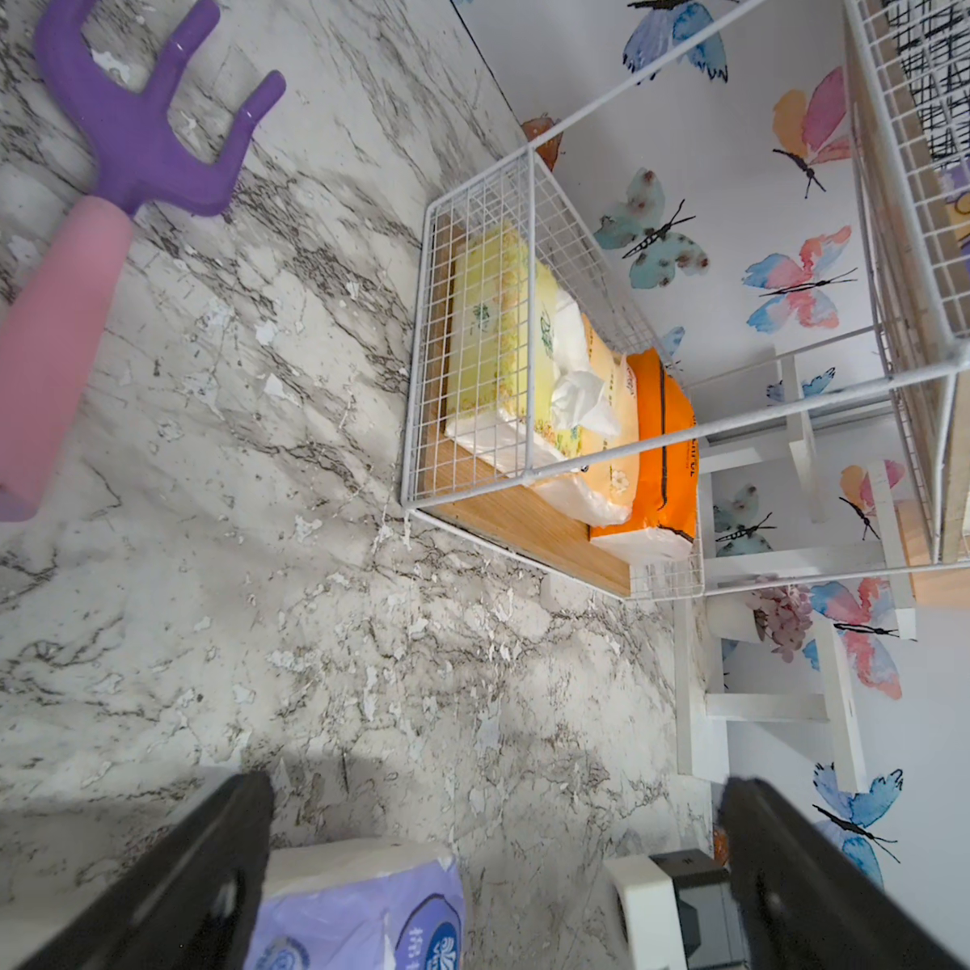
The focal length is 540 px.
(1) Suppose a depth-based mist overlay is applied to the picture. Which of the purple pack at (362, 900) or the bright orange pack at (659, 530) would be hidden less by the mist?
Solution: the purple pack
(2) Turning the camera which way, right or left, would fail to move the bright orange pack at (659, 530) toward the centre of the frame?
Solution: left
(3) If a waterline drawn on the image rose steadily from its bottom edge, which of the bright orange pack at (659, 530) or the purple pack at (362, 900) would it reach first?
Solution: the purple pack
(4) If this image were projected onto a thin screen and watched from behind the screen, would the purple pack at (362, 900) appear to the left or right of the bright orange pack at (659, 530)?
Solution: right
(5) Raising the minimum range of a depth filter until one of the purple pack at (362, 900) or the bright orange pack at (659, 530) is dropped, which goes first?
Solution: the purple pack
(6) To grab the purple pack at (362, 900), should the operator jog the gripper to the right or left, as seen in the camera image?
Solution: left
